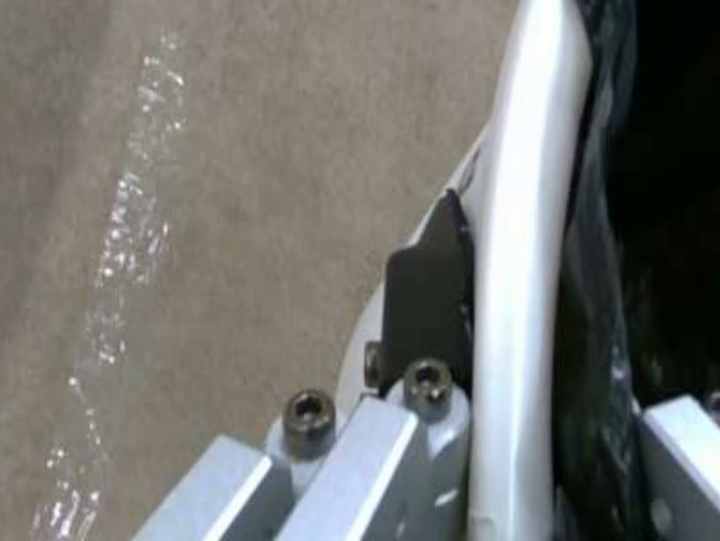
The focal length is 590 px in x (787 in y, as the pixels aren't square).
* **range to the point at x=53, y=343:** 50.6 cm
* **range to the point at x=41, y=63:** 59.1 cm
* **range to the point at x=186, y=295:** 54.0 cm
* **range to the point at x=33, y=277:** 52.1 cm
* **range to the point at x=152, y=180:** 57.1 cm
